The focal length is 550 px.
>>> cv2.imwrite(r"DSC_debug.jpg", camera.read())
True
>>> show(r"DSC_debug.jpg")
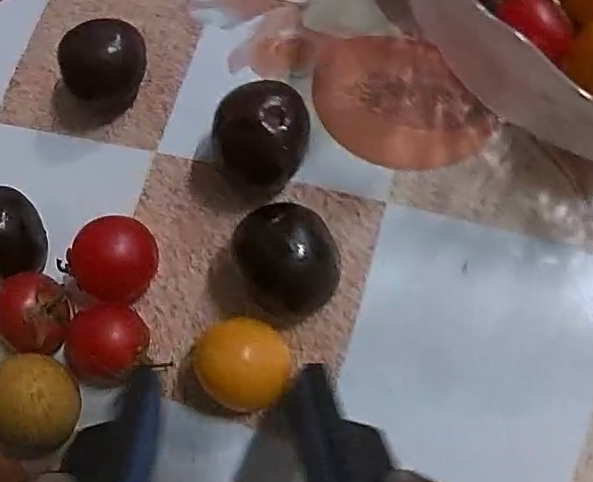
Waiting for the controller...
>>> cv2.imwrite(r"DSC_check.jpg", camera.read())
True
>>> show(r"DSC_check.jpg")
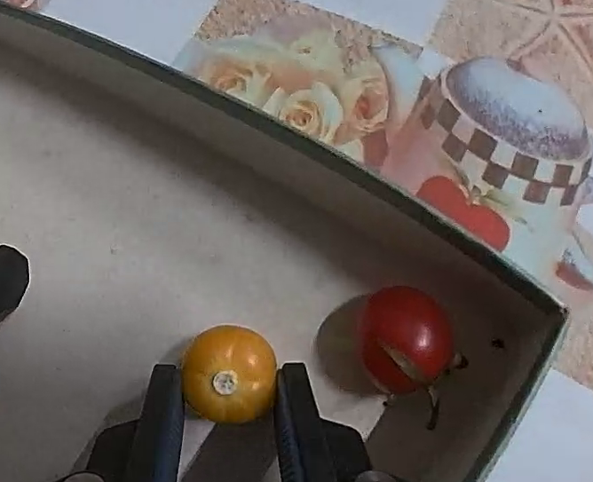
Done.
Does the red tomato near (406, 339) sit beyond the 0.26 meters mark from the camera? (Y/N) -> N
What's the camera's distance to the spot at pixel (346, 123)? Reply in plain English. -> Roughly 0.147 meters from the viewpoint.
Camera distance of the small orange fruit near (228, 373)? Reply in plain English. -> The camera is 0.114 meters from the small orange fruit near (228, 373).
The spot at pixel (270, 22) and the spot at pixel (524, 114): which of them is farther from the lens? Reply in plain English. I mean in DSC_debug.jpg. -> The spot at pixel (270, 22) is the farther one.
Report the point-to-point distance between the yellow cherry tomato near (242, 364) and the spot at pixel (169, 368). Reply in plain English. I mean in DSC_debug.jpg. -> Somewhere around 0.029 meters.
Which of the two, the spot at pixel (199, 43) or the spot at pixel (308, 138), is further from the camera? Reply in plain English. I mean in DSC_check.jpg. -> The spot at pixel (199, 43) is more distant.
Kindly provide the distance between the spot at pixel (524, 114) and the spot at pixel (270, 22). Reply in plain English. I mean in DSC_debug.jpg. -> Estimated: 0.083 meters.
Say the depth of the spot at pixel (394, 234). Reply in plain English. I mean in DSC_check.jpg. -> It's about 0.120 meters away.
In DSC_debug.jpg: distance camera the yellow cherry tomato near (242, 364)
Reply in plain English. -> Roughly 0.117 meters from the viewpoint.
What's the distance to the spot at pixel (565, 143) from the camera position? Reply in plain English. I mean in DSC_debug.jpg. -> Close to 0.117 meters.
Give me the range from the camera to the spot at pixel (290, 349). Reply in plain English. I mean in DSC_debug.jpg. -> I'd estimate 0.134 meters.
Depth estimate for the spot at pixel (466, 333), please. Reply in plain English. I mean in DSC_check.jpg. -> The depth is 0.123 meters.
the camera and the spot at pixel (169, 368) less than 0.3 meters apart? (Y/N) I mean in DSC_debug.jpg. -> Y
